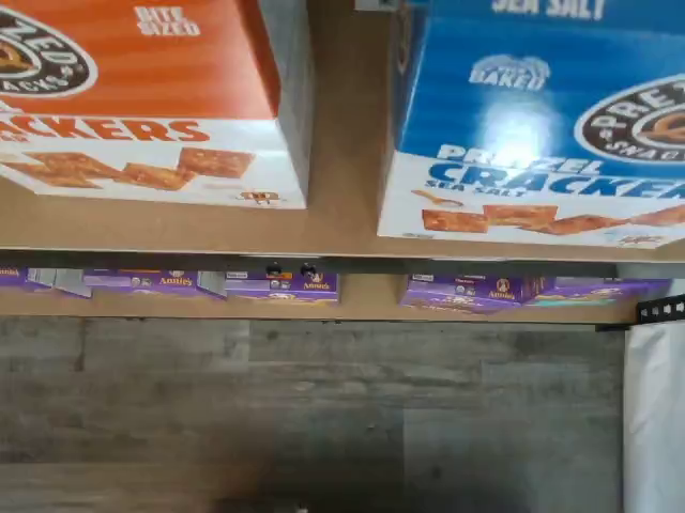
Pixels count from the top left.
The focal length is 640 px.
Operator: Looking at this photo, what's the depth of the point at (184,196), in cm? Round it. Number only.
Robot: 31
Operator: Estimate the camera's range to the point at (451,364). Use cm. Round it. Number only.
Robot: 102
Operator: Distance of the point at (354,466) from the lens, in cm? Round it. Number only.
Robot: 101
